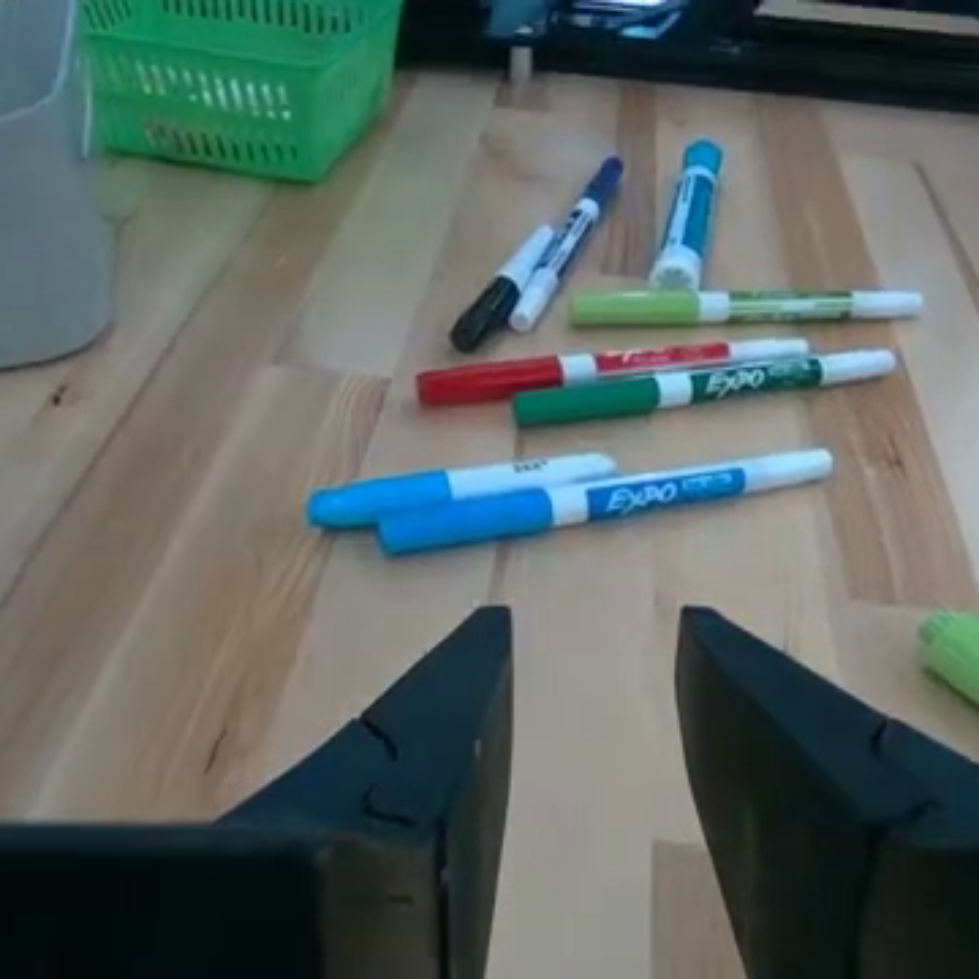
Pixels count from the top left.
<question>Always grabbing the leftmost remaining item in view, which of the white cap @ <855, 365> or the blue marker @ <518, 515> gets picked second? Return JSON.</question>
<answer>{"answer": "the white cap"}</answer>
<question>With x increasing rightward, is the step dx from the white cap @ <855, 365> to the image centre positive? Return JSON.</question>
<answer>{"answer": "no"}</answer>
